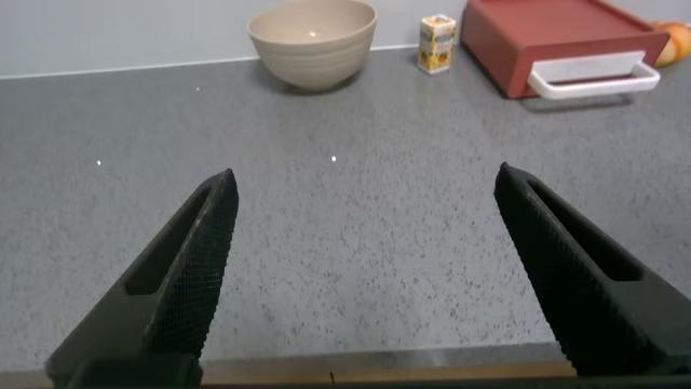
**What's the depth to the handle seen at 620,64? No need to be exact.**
approx. 47 cm

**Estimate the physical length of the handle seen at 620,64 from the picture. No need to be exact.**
approx. 16 cm

